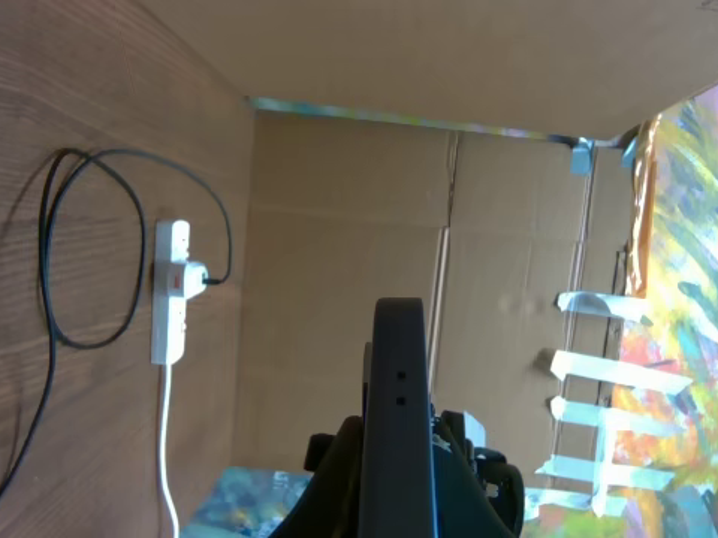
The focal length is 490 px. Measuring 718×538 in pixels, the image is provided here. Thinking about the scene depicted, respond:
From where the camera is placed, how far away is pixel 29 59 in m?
0.444

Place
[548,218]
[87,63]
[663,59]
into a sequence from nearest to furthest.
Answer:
1. [87,63]
2. [663,59]
3. [548,218]

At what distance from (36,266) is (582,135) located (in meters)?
0.975

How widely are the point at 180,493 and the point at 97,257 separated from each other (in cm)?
50.3

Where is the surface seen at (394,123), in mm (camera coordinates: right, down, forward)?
(78, -315, 1048)

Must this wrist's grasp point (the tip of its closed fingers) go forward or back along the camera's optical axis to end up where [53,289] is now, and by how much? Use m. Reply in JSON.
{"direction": "forward", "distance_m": 0.406}

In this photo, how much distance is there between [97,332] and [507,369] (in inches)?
32.11

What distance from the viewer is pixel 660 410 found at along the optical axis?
1052 mm

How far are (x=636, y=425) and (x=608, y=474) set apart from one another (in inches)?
5.28

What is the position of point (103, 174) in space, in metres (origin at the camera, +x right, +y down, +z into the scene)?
(-0.281, -0.106, 0.565)

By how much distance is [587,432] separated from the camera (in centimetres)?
107.0

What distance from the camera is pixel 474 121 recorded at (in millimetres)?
987

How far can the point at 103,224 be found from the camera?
57.4 cm

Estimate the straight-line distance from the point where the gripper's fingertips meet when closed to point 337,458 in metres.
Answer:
0.023

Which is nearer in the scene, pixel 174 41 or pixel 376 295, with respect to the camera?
pixel 174 41

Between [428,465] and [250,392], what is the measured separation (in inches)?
43.93

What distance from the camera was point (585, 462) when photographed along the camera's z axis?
42.41 inches

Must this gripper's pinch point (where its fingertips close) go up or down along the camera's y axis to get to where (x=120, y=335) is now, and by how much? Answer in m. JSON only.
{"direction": "down", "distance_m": 0.049}

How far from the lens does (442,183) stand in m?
1.049

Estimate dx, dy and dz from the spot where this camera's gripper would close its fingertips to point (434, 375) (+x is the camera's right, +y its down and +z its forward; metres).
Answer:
(0.165, 0.208, 0.994)

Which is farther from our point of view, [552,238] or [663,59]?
[552,238]

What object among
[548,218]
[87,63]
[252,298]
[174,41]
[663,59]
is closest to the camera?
[87,63]

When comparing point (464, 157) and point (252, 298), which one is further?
point (252, 298)

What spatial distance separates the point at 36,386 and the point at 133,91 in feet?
1.143

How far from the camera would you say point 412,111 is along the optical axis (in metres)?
0.965

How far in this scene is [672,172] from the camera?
100.4 centimetres

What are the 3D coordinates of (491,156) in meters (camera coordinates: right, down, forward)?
(0.289, -0.246, 1.035)
